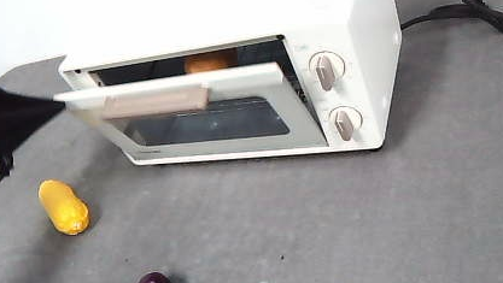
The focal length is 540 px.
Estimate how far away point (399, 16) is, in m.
0.815
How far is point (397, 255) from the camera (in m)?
0.563
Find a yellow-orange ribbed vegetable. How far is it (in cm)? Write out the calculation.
Position in the image: (65, 208)
Edge pixels: (49, 214), (78, 197)
Apparent span = √((78 − 49)² + (214 − 197)²) = 34 px
Physical span ≈ 4.5 cm
Distance = focal length × physical span / apparent span = 540 × 4.5 / 34 = 71.5 cm
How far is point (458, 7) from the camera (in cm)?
74.1
